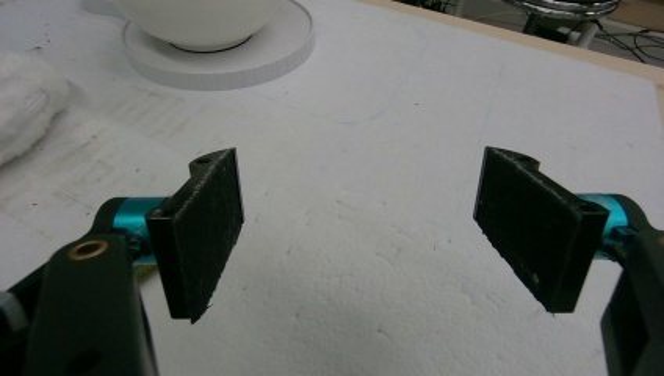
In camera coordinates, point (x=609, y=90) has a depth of 0.287 m.
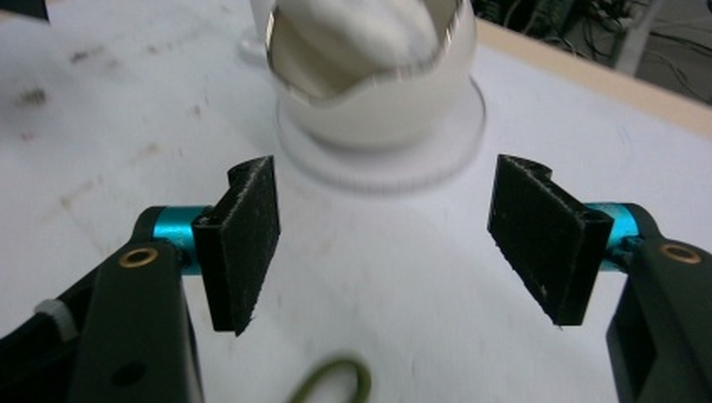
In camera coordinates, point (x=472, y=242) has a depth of 0.231 m.
